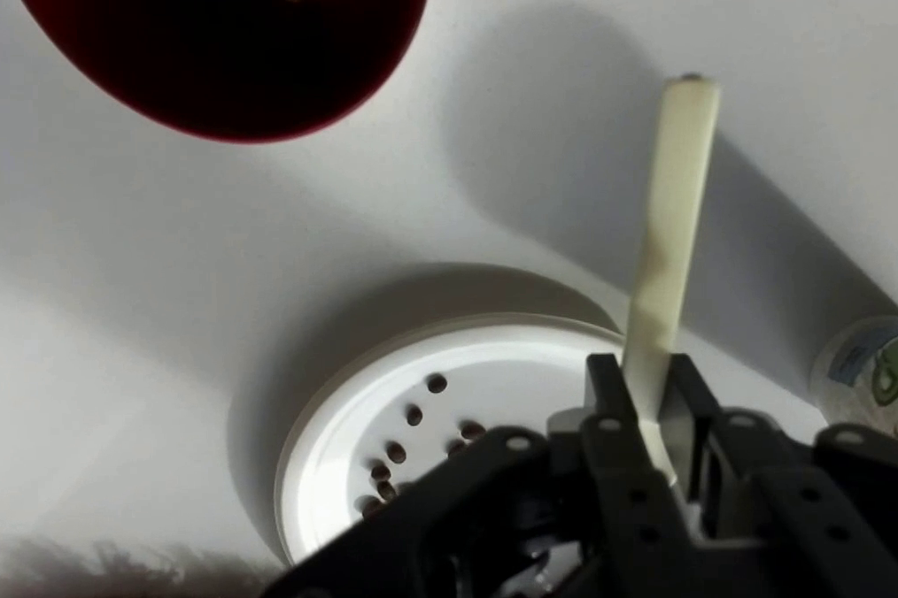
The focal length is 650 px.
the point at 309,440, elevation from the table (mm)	23
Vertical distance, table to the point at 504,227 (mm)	0
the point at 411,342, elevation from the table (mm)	22
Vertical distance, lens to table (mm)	269
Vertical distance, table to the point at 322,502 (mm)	19
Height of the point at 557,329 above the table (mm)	21
